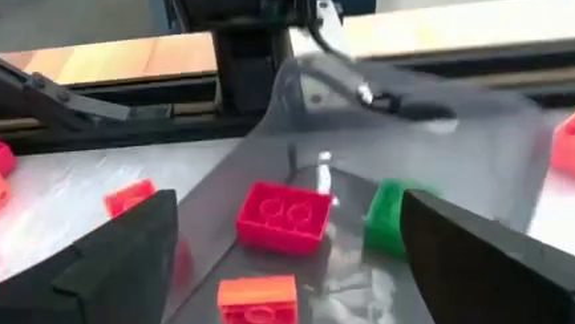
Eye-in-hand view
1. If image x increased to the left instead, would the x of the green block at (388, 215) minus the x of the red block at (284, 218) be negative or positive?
negative
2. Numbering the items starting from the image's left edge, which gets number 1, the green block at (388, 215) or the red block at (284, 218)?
the red block
